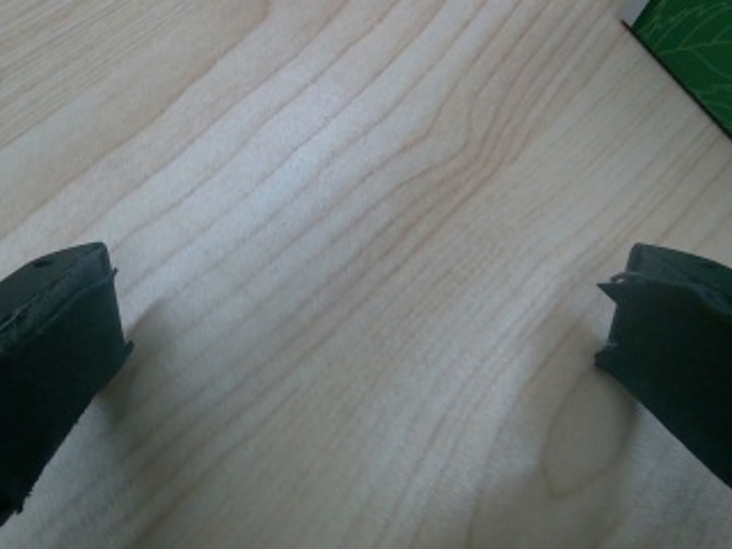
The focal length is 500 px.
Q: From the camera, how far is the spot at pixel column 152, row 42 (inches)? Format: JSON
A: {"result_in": 4.7}
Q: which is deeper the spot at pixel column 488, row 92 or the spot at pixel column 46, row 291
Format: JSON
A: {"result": "spot at pixel column 488, row 92"}
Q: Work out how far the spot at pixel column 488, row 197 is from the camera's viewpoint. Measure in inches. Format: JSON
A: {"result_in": 4.3}
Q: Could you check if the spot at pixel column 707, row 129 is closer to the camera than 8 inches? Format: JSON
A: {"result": true}
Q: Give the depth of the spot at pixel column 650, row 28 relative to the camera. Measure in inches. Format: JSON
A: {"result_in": 4.9}
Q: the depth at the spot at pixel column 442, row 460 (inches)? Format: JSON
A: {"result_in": 3.5}
